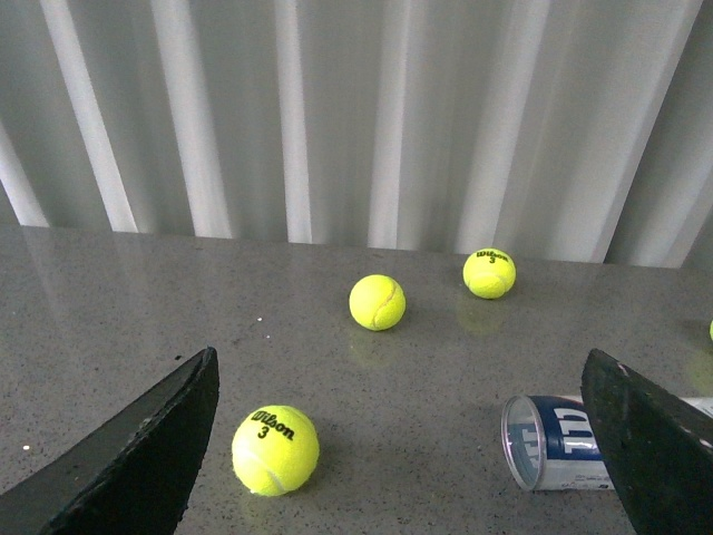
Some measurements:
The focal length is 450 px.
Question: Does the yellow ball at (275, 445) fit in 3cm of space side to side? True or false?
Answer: false

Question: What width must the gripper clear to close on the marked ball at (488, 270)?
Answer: about 6.7cm

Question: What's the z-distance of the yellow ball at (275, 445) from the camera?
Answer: about 32.3cm

